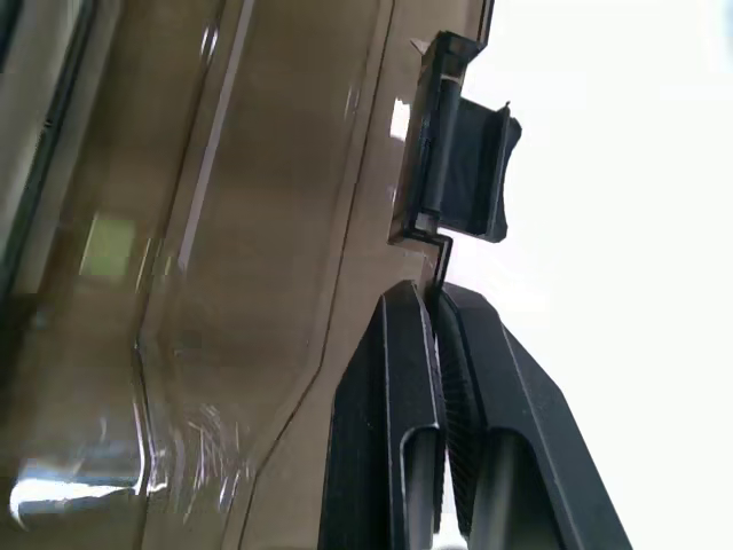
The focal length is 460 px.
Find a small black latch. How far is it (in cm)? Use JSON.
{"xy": [464, 172], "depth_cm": 9.4}
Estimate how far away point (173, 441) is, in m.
0.11
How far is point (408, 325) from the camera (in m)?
0.08
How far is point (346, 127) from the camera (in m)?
0.13
